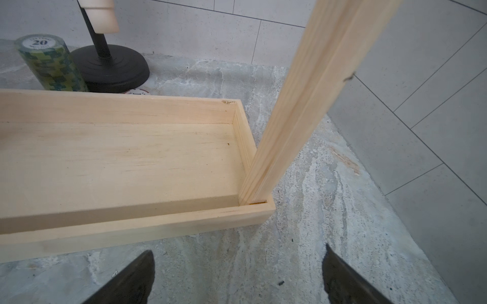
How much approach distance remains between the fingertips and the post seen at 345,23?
0.4 in
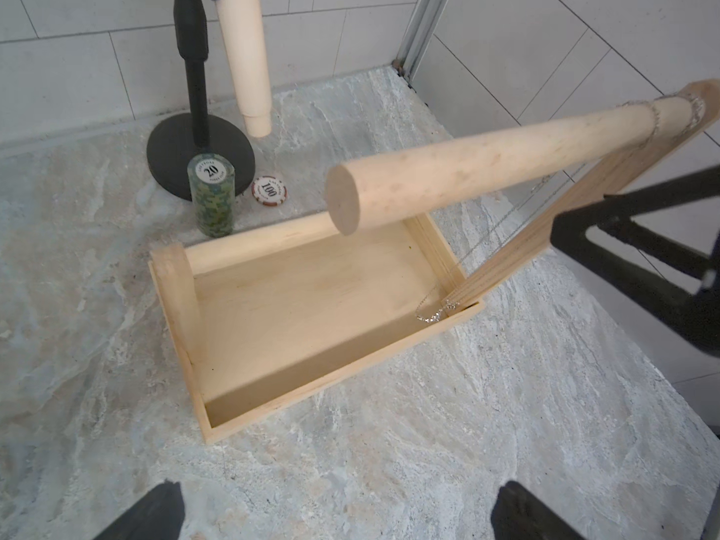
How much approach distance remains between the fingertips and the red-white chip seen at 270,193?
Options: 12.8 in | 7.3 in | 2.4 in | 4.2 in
12.8 in
